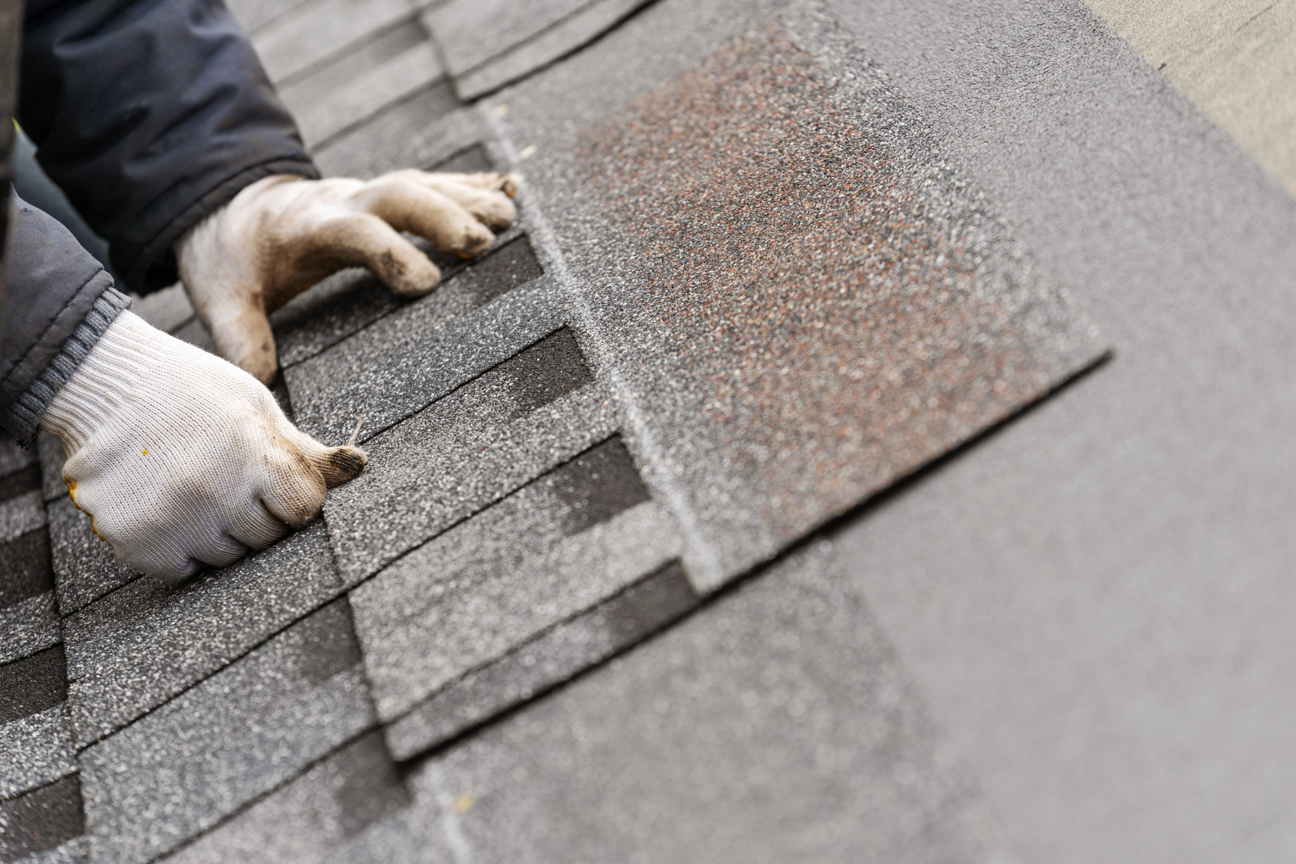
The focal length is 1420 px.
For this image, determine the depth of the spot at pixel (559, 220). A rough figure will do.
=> The spot at pixel (559, 220) has a depth from the camera of 76 centimeters.
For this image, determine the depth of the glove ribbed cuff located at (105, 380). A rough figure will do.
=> The glove ribbed cuff located at (105, 380) has a depth from the camera of 68 centimeters.
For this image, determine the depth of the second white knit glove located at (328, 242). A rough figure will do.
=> The second white knit glove located at (328, 242) has a depth from the camera of 77 centimeters.
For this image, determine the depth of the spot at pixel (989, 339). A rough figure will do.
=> The spot at pixel (989, 339) has a depth from the camera of 59 centimeters.
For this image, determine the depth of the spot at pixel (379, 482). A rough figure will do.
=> The spot at pixel (379, 482) has a depth from the camera of 67 centimeters.
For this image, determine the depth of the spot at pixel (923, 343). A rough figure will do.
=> The spot at pixel (923, 343) has a depth from the camera of 60 centimeters.
